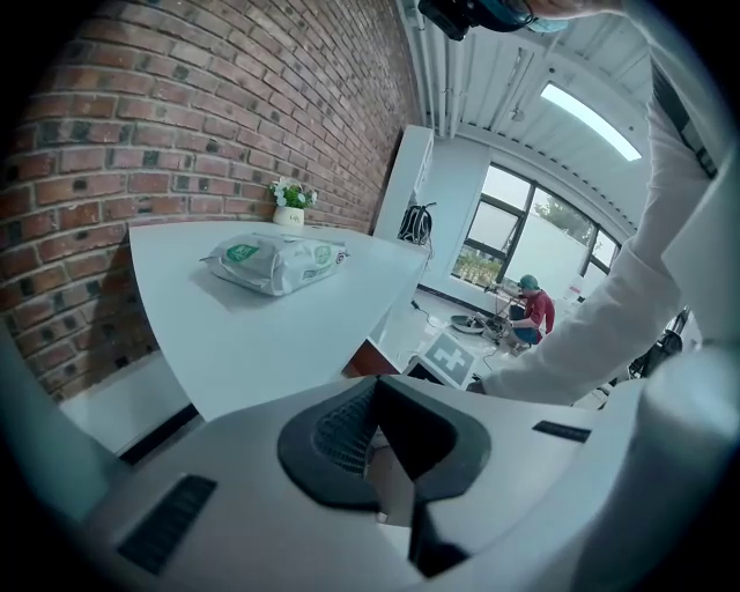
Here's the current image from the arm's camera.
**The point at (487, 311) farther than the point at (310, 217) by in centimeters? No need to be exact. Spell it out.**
one hundred ninety-two centimetres

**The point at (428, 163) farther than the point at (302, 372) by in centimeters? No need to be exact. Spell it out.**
one hundred fifty-eight centimetres

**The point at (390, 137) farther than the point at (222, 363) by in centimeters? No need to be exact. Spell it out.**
one hundred fifteen centimetres

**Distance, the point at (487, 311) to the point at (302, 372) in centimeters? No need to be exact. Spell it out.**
three hundred forty-two centimetres

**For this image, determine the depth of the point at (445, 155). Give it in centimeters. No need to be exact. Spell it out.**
two hundred twenty-two centimetres

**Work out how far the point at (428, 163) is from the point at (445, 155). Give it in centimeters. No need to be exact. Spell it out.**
one hundred two centimetres

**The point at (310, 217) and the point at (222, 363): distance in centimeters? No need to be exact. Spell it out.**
ninety-three centimetres

